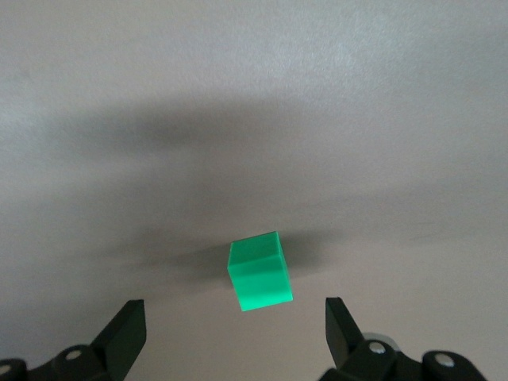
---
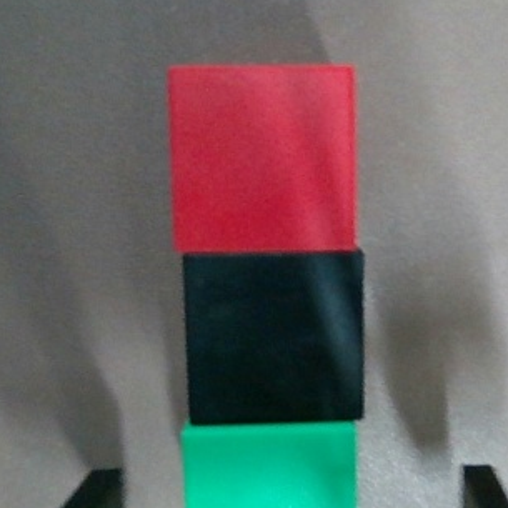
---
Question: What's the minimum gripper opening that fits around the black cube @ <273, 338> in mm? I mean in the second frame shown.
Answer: 35 millimetres

